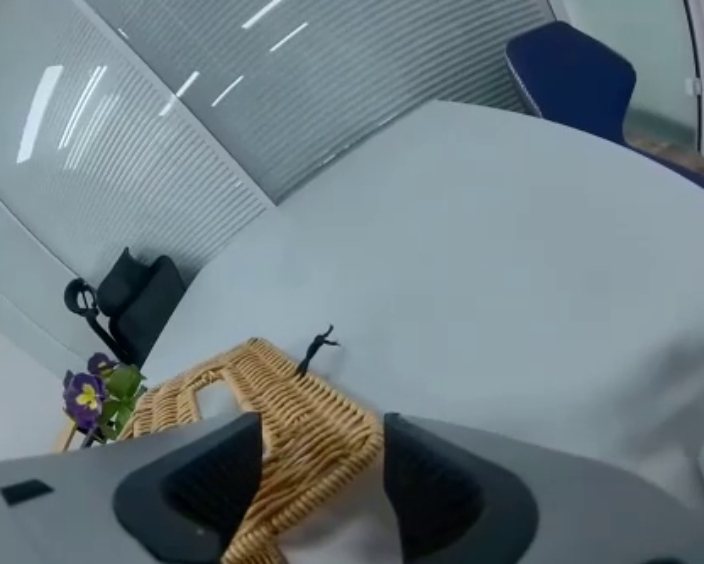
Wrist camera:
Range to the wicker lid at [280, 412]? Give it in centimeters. 13.2 cm
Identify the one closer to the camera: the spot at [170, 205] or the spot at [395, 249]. The spot at [395, 249]
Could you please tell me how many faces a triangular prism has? Five faces.
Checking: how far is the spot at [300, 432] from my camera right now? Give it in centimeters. 11.9 cm
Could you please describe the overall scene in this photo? The view is tilted and looks past two dark gripper fingers at a pale, smooth table with a woven wicker object on it. Purple and yellow flowers with green leaves are at the left, near a black chair, and a dark blue chair stands at the upper right. Behind the table are glass-like panels with horizontal stripes.
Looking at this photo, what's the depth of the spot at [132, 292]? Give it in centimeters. 83.6 cm
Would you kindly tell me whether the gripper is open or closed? It is open.
